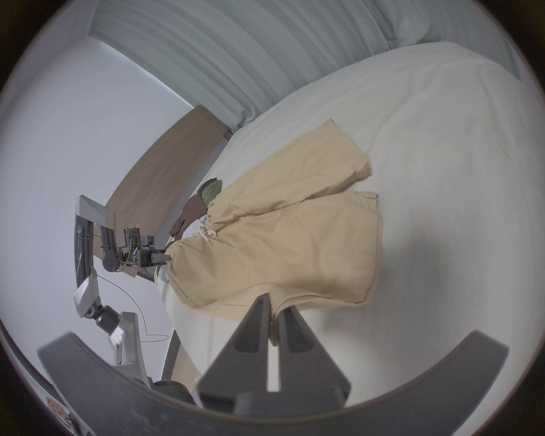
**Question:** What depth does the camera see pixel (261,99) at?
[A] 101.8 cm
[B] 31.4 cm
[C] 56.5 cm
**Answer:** A

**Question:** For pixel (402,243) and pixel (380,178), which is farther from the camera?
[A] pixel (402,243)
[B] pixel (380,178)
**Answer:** B

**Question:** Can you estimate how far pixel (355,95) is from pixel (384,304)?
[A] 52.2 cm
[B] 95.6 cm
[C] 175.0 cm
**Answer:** A

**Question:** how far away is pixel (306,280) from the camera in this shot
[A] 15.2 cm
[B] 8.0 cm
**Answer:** A

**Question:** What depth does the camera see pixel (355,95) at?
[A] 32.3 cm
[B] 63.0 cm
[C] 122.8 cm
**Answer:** A

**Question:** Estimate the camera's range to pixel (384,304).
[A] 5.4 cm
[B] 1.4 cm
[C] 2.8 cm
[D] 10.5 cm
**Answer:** D

